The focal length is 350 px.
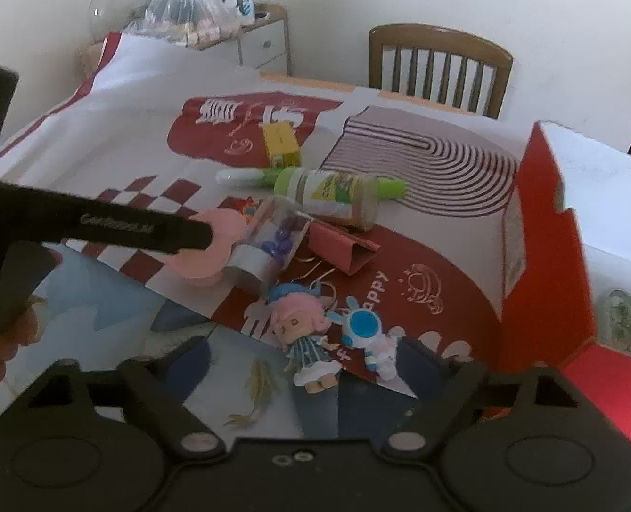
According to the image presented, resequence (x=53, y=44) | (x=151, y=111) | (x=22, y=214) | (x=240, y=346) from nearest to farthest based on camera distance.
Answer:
(x=22, y=214) < (x=240, y=346) < (x=151, y=111) < (x=53, y=44)

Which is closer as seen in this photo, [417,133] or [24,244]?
[24,244]

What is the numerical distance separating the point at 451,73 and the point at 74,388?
119.0cm

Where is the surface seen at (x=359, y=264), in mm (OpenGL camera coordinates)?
(32, -6, -250)

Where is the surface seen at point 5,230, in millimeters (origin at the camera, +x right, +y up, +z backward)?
(-139, 12, -112)

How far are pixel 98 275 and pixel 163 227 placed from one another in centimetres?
16.6

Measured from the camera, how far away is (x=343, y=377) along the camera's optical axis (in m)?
0.21

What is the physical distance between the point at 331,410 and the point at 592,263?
27.9 cm

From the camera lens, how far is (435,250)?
0.910 feet

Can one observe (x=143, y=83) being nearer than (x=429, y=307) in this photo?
No

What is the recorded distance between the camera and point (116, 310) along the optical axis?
0.800 feet

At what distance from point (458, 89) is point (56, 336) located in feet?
3.88

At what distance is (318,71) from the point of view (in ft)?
3.74

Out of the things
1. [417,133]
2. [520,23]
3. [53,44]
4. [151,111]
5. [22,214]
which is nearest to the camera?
[22,214]

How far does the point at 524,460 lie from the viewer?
4.6cm

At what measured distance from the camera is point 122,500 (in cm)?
3.7

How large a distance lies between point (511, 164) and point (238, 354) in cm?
34.4

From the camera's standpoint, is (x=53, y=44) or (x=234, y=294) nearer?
(x=234, y=294)

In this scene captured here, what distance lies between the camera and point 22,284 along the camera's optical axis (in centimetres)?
13.4

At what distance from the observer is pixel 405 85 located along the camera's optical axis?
3.378ft

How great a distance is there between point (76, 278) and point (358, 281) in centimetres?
24.7

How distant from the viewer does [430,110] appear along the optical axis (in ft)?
1.53

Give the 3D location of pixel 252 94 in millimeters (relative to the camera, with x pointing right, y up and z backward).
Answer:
(-97, 252, -501)
